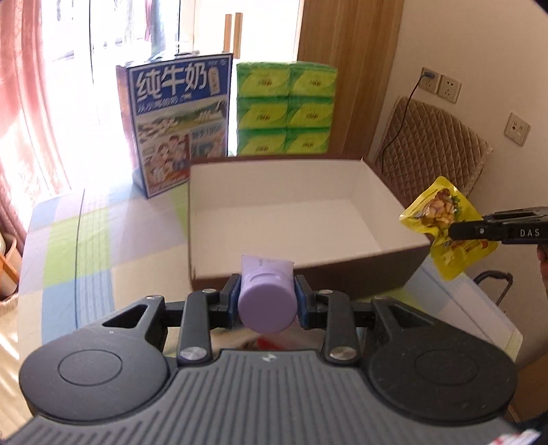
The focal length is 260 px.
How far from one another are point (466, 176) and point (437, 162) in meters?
0.13

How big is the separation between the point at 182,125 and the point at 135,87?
135 millimetres

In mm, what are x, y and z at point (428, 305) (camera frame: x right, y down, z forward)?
(284, 155, 369)

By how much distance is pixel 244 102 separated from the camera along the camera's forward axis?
55.5 centimetres

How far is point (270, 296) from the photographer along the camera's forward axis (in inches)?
4.27

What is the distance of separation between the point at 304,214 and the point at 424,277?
276 mm

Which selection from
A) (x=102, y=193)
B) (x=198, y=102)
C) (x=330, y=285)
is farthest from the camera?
(x=102, y=193)

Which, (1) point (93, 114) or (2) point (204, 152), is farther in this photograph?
(1) point (93, 114)

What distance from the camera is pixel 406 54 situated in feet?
2.47

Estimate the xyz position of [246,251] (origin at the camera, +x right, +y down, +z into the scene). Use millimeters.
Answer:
(-39, 56, 430)

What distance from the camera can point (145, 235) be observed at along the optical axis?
432 millimetres

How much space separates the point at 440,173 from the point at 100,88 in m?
1.71

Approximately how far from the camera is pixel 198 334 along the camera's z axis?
2.75 inches

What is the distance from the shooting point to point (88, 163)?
1.18 m

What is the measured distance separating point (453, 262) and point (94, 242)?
0.56 m

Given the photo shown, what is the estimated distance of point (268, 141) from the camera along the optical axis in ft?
2.09

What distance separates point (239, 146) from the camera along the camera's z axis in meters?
0.62

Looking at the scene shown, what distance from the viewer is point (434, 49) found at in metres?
0.64

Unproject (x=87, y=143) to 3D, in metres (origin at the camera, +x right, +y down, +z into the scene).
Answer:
(-1.029, -0.424, 1.137)

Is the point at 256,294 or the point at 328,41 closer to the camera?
the point at 256,294

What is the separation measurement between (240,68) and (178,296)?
1.585 feet

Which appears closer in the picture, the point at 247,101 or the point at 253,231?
the point at 253,231

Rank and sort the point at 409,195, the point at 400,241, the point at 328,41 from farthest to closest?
the point at 409,195, the point at 328,41, the point at 400,241
